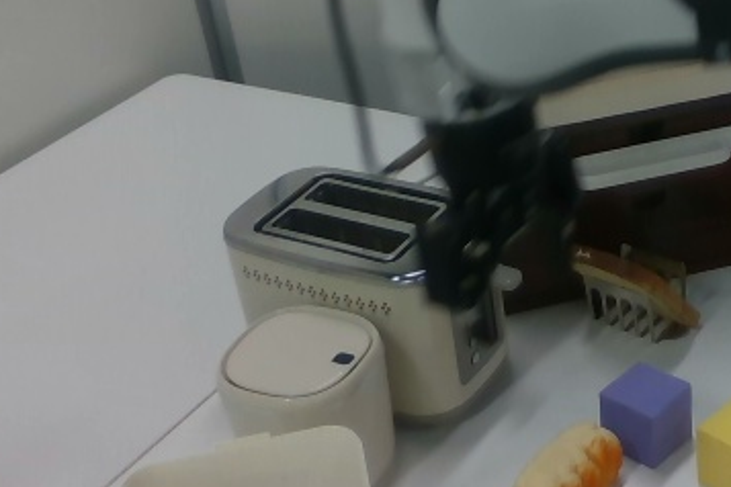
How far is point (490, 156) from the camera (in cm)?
75.7
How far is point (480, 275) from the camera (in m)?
0.80
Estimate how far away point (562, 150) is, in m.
0.84
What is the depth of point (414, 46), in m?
0.72
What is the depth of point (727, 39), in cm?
57.2
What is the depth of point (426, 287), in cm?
79.0
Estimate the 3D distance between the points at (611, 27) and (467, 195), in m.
0.22
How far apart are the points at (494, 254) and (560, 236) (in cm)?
8.6
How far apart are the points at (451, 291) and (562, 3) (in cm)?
25.7
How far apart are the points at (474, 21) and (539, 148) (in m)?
0.20
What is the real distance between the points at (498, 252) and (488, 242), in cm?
1.0
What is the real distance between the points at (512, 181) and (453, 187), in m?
0.04
